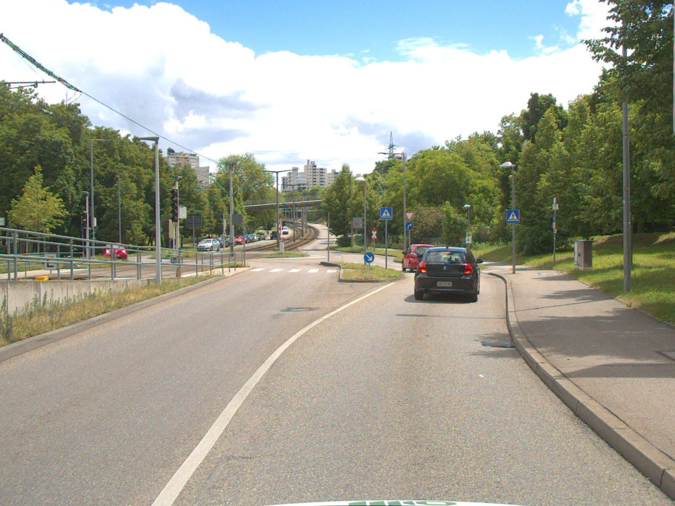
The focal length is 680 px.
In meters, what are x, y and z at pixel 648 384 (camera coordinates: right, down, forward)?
(3.19, 1.28, 6.87)

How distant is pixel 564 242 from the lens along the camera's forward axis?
43.9 m

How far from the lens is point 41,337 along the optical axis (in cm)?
1031

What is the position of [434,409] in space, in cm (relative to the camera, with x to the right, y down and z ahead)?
(93, 143, 650)

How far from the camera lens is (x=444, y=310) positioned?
52.2 feet

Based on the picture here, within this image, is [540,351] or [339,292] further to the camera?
[339,292]

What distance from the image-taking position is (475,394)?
23.3 ft

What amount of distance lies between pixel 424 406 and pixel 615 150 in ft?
50.8

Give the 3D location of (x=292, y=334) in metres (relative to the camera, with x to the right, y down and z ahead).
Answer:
(-0.76, 1.31, 11.51)

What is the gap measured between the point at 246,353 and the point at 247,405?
3.07 metres

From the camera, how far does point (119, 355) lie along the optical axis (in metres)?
9.51

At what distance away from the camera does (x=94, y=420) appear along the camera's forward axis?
612 centimetres

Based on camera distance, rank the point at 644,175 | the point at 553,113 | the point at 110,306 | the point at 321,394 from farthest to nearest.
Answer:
the point at 553,113 > the point at 644,175 > the point at 110,306 > the point at 321,394

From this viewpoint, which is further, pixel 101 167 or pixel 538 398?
pixel 101 167

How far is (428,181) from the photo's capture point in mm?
76668

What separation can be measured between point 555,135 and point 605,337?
36286 mm

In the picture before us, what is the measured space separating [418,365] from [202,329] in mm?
4984

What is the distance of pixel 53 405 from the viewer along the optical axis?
673cm

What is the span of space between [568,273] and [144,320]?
2040 cm

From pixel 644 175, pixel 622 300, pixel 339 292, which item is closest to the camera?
pixel 622 300

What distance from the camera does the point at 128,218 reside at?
242 feet

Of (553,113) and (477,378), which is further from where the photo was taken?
(553,113)

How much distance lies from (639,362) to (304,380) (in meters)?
4.01
